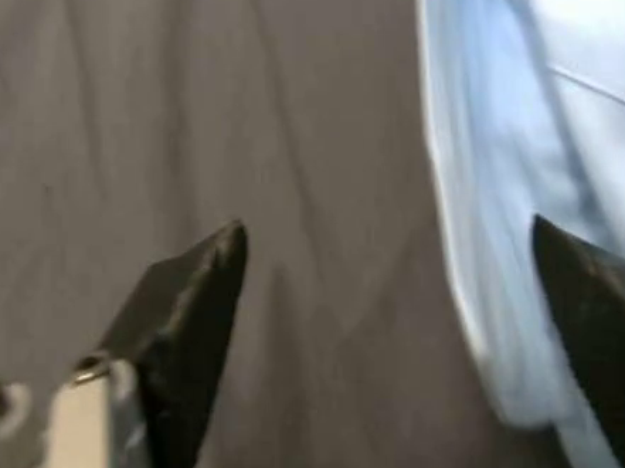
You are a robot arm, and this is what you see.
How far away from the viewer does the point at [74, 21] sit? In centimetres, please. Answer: The distance from the camera to the point at [74, 21] is 21.0 centimeters.
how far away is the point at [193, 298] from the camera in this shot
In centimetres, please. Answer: Seen from the camera, the point at [193, 298] lies at a depth of 9.8 centimeters.
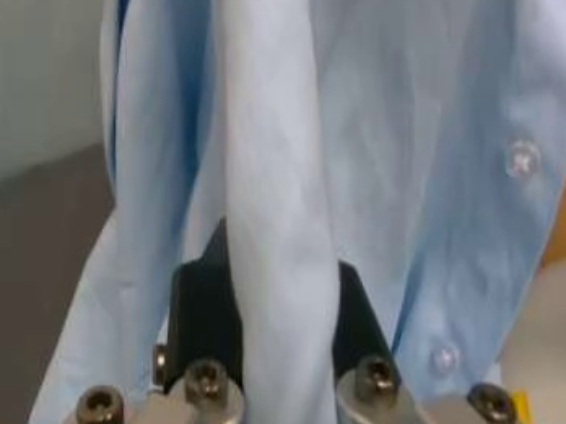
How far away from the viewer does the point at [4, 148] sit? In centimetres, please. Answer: The distance from the camera to the point at [4, 148] is 67.4 centimeters.
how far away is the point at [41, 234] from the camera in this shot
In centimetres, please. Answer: Seen from the camera, the point at [41, 234] lies at a depth of 63.7 centimeters.
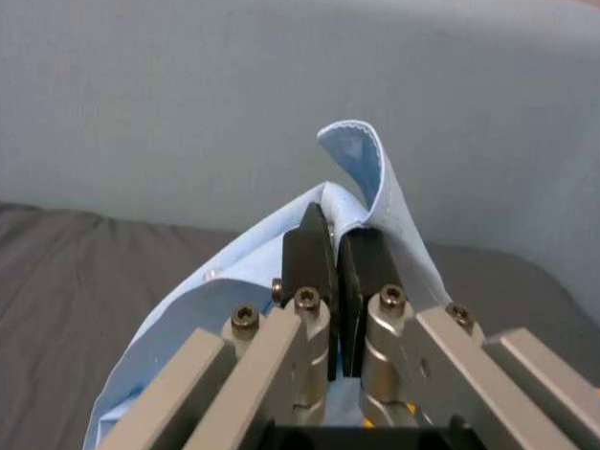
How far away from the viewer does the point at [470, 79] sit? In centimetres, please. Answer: The distance from the camera to the point at [470, 79] is 55.2 centimeters.
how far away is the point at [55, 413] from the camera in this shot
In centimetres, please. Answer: Seen from the camera, the point at [55, 413] lies at a depth of 34.7 centimeters.
